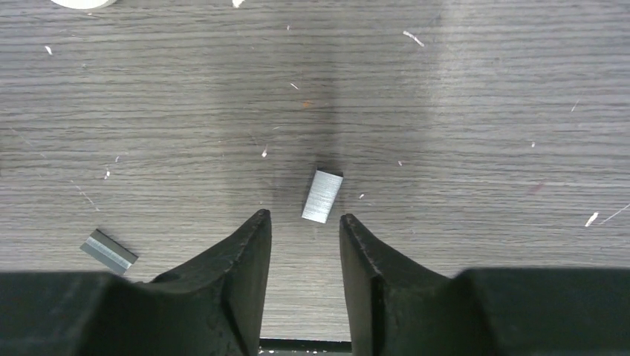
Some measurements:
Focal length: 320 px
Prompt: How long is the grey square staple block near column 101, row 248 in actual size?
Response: Around 26 mm long.

